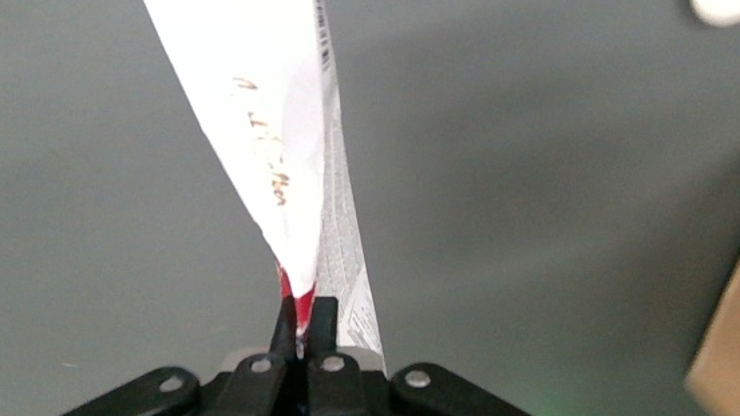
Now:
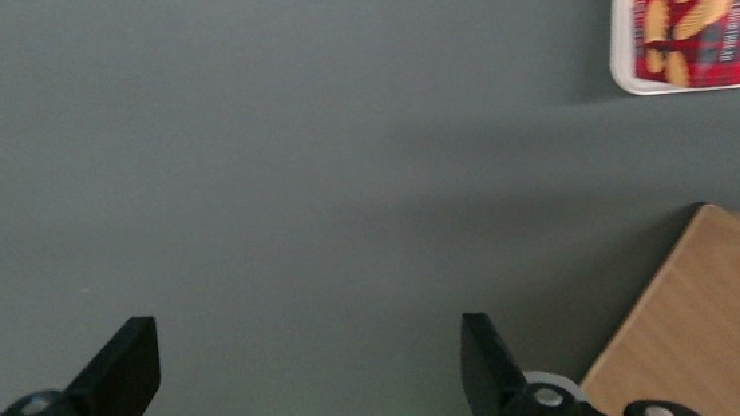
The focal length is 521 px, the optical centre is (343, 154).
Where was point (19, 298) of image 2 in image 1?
[150, 349]
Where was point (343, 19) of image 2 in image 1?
[426, 12]
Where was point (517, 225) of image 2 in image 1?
[624, 174]
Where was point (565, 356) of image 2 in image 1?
[691, 291]
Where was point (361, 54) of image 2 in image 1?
[450, 42]
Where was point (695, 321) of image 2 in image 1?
out of view
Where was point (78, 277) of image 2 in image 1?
[205, 316]
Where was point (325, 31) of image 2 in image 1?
[412, 27]
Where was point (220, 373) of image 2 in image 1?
hidden
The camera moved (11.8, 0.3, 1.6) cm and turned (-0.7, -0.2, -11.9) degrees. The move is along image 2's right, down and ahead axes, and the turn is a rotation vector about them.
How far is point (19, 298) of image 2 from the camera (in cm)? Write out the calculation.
Same point in image 1: (150, 349)
Lens distortion: small
With the camera's turn undone = (150, 349) rotated by (0.7, 0.2, 11.9) degrees = (118, 298)
Disparity in x = 118 - 19 = 99 px
Pixels from centre = 118 - 343 = -225 px
Depth = (focal length · move right - pixels from centre · move ahead) / disparity = (521 · 11.8 - (-225) · 1.6) / 99 = (6147.8 - (-360)) / 99 = 6507.8 / 99 = 65.7 cm
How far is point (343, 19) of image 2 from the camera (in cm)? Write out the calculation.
Same point in image 1: (426, 12)
Lens distortion: small
With the camera's turn undone = (426, 12) rotated by (0.7, 0.2, 11.9) degrees = (456, 26)
Disparity in x = 456 - 343 = 113 px
Pixels from centre = 456 - 343 = 113 px
Depth = (focal length · move right - pixels from centre · move ahead) / disparity = (521 · 11.8 - 113 · 1.6) / 113 = (6147.8 - 180.8) / 113 = 5967 / 113 = 52.8 cm
